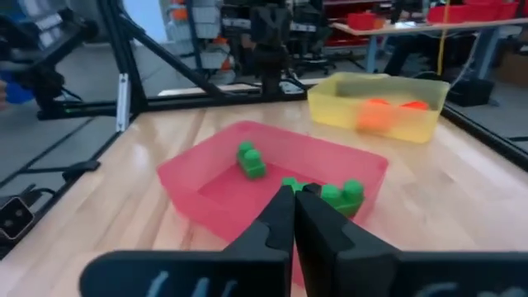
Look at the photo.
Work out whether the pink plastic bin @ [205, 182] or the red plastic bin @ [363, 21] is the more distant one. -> the red plastic bin
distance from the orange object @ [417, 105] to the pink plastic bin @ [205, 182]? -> approx. 0.474 m
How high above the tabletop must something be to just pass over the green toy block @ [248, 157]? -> approx. 0.040 m
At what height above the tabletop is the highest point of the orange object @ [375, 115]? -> approx. 0.062 m
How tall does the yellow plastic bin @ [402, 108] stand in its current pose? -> approx. 0.063 m
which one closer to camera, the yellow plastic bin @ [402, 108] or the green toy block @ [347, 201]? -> the green toy block
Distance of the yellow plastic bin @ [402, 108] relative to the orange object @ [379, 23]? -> approx. 2.101 m
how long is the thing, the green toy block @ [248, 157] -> approx. 0.066 m
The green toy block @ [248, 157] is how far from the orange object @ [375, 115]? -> approx. 0.266 m
